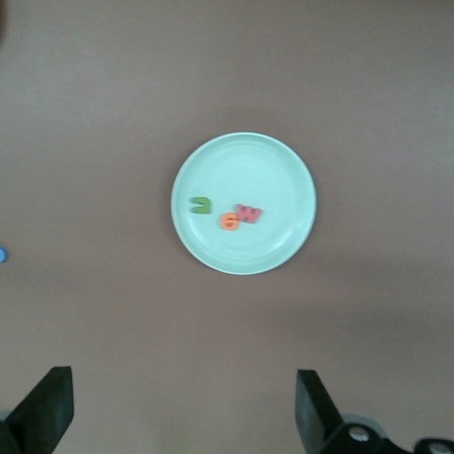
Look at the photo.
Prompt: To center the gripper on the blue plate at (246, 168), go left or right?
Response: right

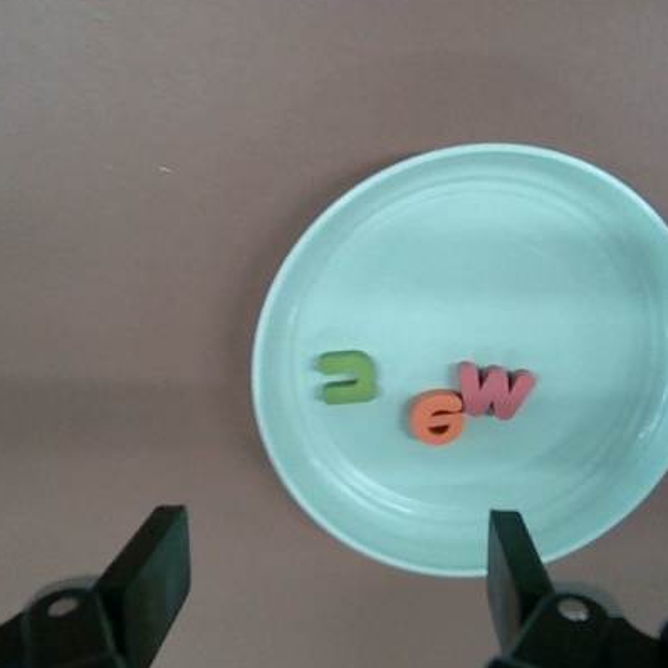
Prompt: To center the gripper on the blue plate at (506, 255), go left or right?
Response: right

